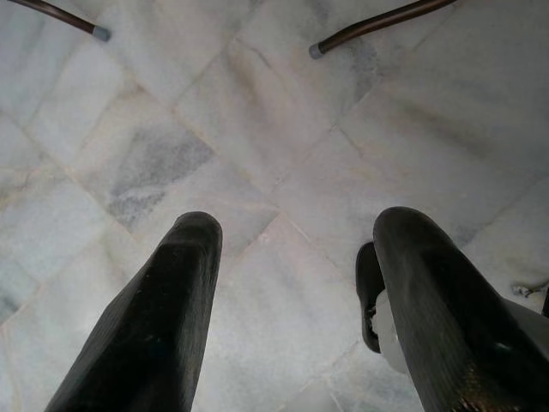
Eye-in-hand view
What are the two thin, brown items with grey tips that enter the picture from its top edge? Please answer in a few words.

Apparently furniture legs with grey end caps.

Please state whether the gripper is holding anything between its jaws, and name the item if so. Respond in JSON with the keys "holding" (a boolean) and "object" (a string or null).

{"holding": false, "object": null}

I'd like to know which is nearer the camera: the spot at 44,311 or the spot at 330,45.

the spot at 330,45

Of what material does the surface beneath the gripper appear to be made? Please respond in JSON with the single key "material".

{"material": "marble or marble-like stone"}

